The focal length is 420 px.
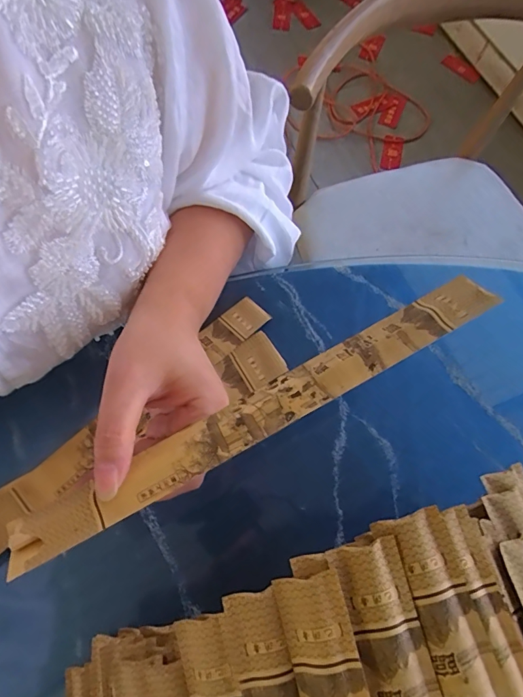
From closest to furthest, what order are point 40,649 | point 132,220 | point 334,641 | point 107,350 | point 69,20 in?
point 334,641, point 69,20, point 132,220, point 107,350, point 40,649

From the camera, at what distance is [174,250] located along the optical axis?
0.290 m

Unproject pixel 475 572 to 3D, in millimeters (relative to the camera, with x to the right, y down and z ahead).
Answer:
(85, 89, 163)

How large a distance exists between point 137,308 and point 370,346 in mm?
136

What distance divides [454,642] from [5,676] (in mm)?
497

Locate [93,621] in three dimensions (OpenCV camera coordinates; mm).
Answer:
(-205, 333, 500)

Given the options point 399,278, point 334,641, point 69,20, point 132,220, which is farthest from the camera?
point 399,278

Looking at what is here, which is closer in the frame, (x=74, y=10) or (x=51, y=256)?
(x=74, y=10)

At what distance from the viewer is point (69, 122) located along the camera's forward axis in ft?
0.656

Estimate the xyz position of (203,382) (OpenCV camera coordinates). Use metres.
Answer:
(-0.031, 0.018, 0.221)

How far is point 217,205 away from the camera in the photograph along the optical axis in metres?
0.322

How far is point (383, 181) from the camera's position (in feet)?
2.755

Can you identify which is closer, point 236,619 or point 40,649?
point 236,619

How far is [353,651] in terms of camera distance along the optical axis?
0.492ft

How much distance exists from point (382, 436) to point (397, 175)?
2.273 feet

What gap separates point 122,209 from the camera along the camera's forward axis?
0.790 feet

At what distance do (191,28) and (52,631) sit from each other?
0.586 meters

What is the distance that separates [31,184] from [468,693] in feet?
0.908

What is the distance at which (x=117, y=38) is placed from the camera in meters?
0.196

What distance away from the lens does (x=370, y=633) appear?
0.155 meters

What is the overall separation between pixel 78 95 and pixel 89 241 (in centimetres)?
7.2

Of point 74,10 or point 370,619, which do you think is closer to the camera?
point 370,619

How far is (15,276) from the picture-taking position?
22.9 centimetres
